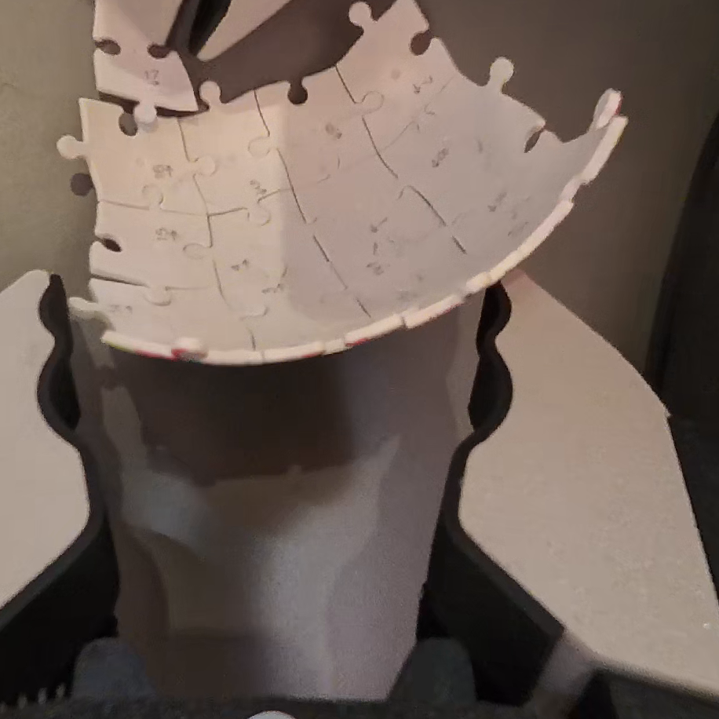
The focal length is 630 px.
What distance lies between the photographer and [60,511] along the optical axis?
70 mm

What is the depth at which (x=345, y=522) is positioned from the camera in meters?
0.176

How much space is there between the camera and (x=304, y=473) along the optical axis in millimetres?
172

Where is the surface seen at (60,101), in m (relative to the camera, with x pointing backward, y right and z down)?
(-0.149, -0.077, -0.066)

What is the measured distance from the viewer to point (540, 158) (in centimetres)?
13.1

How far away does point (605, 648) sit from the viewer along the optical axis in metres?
0.065

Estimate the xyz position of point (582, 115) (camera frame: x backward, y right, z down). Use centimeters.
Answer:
(-21.8, 7.3, -8.3)

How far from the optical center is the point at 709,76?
0.801 ft

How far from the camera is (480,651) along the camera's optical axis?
0.076 meters

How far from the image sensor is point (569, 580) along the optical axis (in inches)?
2.80

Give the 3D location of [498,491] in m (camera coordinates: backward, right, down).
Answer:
(-0.080, 0.016, 0.015)

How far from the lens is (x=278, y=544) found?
0.168m
